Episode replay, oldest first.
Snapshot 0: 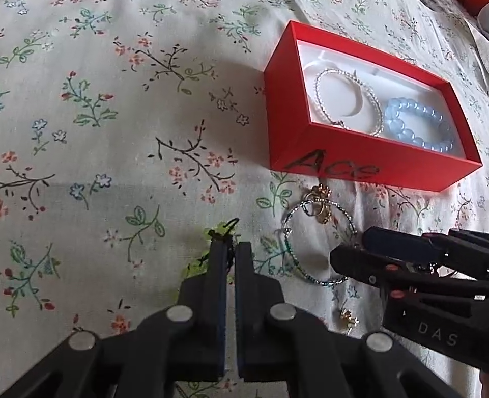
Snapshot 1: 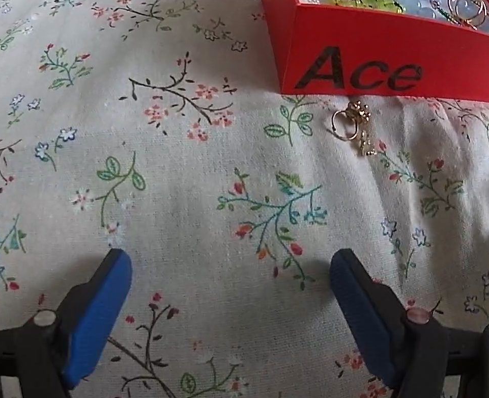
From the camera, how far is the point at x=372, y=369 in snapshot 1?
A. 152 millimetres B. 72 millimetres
B
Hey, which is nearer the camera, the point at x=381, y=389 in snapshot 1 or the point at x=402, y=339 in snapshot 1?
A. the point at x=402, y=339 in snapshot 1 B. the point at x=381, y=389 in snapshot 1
A
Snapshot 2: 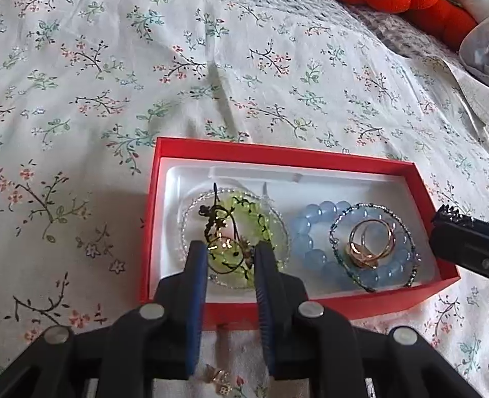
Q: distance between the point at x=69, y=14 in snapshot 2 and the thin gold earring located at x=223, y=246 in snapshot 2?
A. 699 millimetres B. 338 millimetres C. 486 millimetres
B
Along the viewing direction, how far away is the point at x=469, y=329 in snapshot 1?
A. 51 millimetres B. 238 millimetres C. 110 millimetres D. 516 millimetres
C
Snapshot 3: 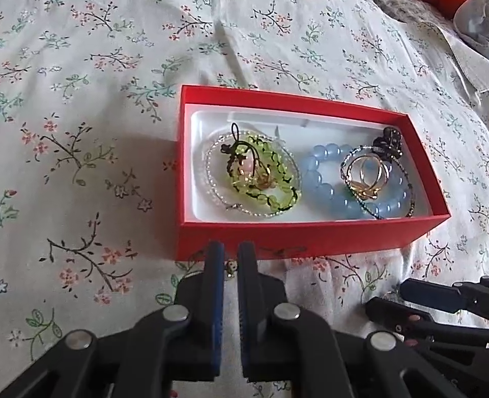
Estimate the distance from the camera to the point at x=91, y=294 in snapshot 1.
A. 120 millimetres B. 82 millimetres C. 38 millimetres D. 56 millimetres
B
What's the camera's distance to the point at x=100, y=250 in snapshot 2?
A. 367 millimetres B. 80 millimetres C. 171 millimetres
C
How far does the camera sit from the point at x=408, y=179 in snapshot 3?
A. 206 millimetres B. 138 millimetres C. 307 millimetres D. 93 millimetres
A
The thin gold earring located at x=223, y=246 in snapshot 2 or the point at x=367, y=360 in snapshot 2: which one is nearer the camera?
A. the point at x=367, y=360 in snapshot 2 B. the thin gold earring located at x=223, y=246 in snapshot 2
A
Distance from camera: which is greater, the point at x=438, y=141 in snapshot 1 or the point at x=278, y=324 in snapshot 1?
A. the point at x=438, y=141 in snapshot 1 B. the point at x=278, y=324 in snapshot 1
A
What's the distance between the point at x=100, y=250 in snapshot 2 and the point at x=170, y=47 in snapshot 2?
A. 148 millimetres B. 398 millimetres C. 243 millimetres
C
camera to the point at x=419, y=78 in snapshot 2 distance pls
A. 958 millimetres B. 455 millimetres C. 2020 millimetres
B
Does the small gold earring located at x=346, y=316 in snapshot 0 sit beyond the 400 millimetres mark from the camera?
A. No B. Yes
A
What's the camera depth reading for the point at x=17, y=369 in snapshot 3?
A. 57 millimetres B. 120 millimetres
B
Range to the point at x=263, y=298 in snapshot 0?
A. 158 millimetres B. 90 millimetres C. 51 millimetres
B
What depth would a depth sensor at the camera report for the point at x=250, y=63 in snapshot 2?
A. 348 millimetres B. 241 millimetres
A
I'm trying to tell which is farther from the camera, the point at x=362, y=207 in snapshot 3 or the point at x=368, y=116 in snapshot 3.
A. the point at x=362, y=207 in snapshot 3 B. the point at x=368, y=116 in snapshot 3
B
